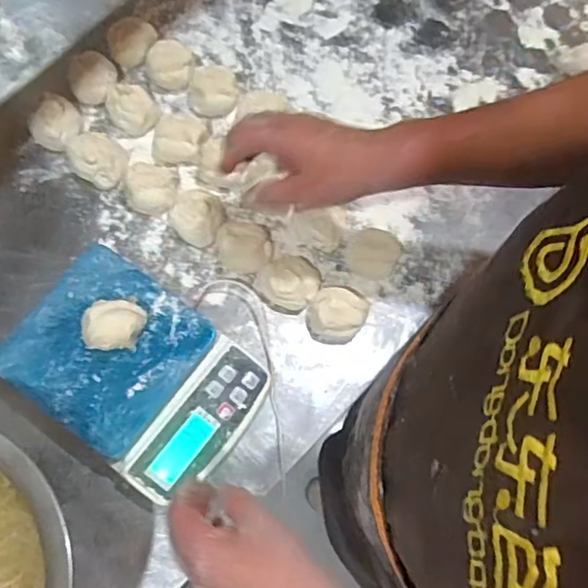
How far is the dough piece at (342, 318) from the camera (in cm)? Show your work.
Edges: (305, 314), (369, 314)
Actual size ≈ 6.3 cm
Size in the image = 369 - 305 = 64 px
Focal length ≈ 570 px
Depth = focal length * actual size / size in the image = 570 * 6.3 / 64 = 56.1 cm
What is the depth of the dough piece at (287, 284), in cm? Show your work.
Edges: (308, 261), (269, 306)
Actual size ≈ 6.0 cm
Size in the image = sqrt((308 - 269)^2 + (306 - 261)^2) = 60 px
Depth = focal length * actual size / size in the image = 570 * 6.0 / 60 = 57.0 cm
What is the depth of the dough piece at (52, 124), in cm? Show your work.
Edges: (71, 102), (40, 146)
Actual size ≈ 5.8 cm
Size in the image = sqrt((71 - 40)^2 + (146 - 102)^2) = 54 px
Depth = focal length * actual size / size in the image = 570 * 5.8 / 54 = 61.2 cm
